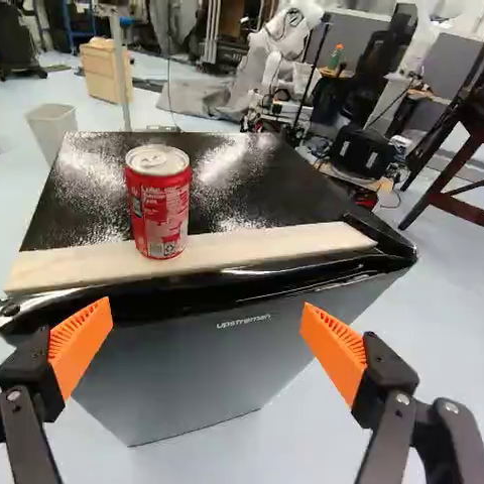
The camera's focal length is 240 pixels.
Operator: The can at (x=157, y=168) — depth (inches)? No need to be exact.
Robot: It's 8 inches away.
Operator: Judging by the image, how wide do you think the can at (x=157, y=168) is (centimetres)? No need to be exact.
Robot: My estimate is 5 centimetres.
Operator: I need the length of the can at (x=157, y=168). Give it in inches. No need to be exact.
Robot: Probably 4 inches.
